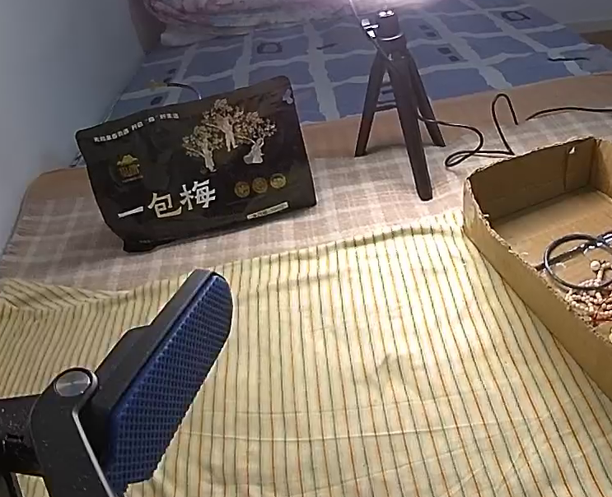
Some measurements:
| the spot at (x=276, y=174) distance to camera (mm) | 531 |
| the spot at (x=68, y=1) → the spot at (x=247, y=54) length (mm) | 419 |
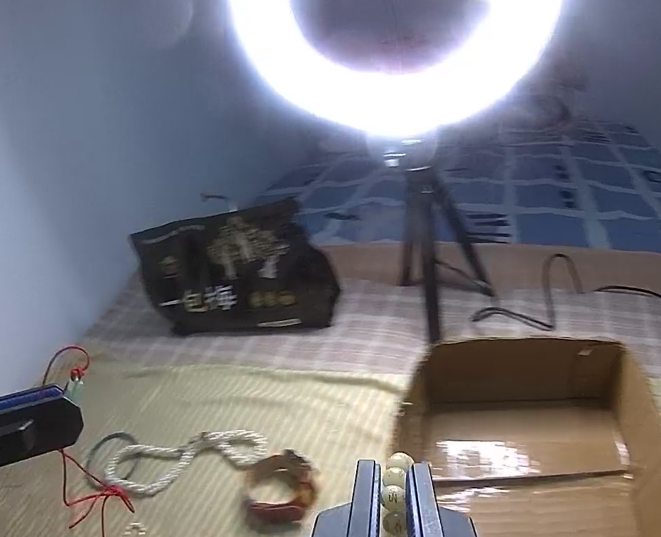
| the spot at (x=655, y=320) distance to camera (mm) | 366 |
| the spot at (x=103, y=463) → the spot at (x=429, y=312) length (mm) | 371 |
